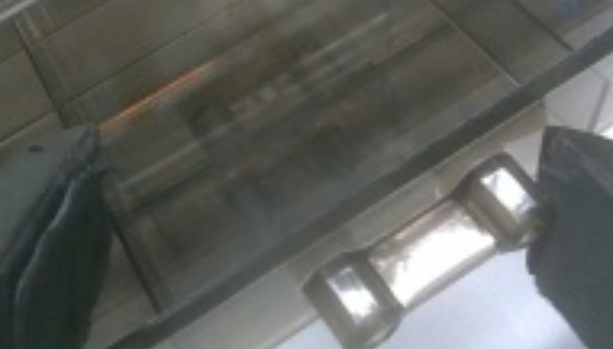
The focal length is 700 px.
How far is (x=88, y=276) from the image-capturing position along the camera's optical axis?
3.39 inches

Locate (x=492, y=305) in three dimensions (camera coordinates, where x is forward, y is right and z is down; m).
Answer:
(0.178, 0.045, 0.032)

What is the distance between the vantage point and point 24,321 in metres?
0.067

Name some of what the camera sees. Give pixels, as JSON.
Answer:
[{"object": "small clear drawer handle", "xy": [424, 250]}]

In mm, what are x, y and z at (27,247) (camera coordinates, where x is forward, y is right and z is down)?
(68, -28, 7)

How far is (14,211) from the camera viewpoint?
7.1cm

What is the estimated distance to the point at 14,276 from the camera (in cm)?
6.5

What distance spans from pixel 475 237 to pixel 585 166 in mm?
15

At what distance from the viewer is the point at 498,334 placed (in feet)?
0.571

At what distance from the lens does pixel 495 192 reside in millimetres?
87

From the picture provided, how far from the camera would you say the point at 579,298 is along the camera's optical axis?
0.086 metres

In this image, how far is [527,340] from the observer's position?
0.172 meters
